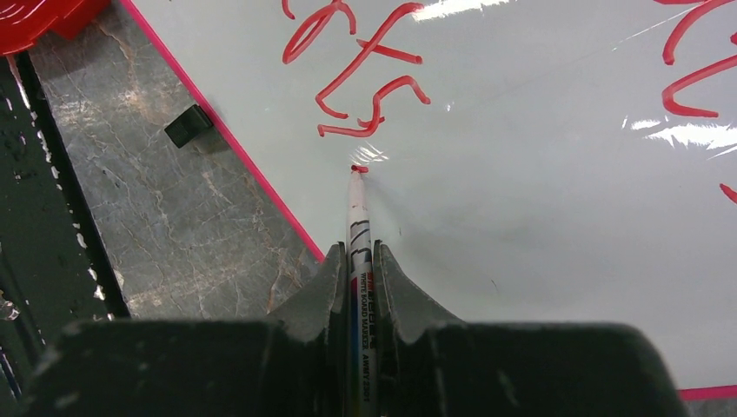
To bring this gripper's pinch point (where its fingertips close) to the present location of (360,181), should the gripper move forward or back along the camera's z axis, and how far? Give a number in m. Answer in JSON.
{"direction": "forward", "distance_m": 0.027}

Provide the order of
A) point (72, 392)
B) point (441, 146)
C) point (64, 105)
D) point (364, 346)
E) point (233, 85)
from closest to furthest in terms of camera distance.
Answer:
point (72, 392) → point (364, 346) → point (441, 146) → point (233, 85) → point (64, 105)

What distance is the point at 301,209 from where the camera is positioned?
0.690 feet

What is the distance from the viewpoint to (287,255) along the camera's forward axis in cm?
24.5

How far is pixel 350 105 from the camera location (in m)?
0.171

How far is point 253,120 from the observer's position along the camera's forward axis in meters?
0.195

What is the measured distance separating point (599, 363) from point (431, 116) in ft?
0.455

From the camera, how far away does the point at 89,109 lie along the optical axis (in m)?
0.214

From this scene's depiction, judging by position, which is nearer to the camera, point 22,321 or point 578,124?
point 578,124

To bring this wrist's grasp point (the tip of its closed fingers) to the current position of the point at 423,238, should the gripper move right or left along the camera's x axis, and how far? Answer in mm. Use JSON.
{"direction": "right", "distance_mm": 30}

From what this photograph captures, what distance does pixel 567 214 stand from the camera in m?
0.157

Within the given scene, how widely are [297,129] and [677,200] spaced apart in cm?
16.3

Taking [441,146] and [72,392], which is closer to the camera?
[72,392]

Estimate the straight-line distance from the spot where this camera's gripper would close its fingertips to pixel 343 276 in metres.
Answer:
0.040

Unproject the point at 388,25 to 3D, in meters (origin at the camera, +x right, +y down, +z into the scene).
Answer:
(0.009, -0.074, 0.149)

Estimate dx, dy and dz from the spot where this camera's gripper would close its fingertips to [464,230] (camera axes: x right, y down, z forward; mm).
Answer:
(48, -7, 29)

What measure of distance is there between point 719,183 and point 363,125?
0.136 meters

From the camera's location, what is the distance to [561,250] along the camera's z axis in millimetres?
165

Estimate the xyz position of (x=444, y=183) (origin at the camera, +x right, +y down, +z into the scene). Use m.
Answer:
(0.036, -0.012, 0.172)

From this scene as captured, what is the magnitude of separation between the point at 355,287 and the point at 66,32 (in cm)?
20.7

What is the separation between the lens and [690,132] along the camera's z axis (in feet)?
0.423

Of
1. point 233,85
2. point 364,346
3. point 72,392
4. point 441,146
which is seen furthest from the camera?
point 233,85

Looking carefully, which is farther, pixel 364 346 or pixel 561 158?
pixel 561 158

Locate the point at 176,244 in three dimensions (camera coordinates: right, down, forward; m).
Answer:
(-0.117, 0.021, 0.231)

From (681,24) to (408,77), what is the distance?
90 mm

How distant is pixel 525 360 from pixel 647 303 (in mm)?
172

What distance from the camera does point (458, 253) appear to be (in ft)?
0.610
